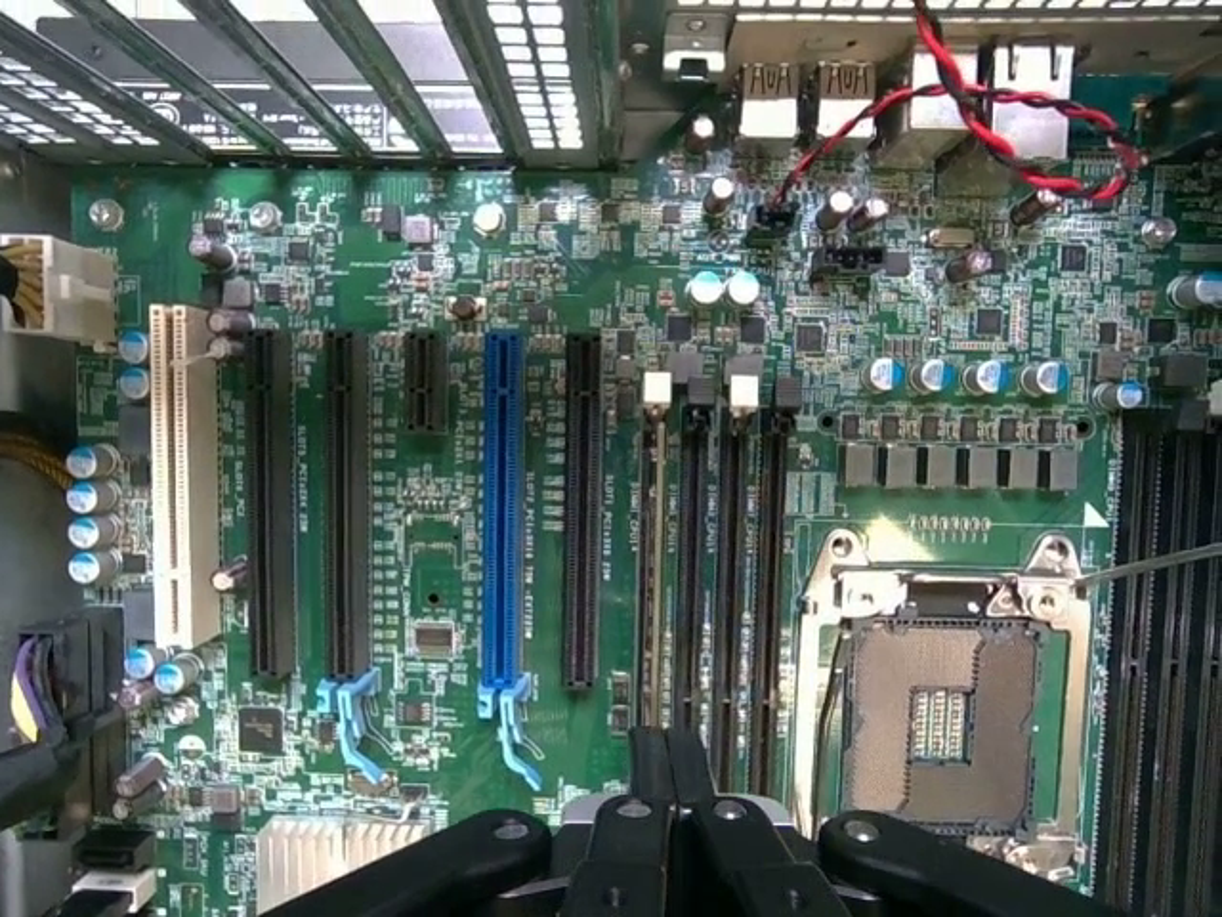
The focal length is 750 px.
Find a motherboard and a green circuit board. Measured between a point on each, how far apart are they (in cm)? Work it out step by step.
Motherboard: pixel (510, 469), depth ≈ 19.2 cm
Green circuit board: pixel (596, 253), depth ≈ 19.5 cm
Gap across the image ≈ 6.0 cm
Depth gap = 19.5 − 19.2 = 0.3 cm
Total distance = √(gap across the image² + depth gap²) = √(6.0² + 0.3²) = 6.0 cm
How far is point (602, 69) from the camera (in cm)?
14.1
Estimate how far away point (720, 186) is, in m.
0.18
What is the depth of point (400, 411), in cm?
19.8
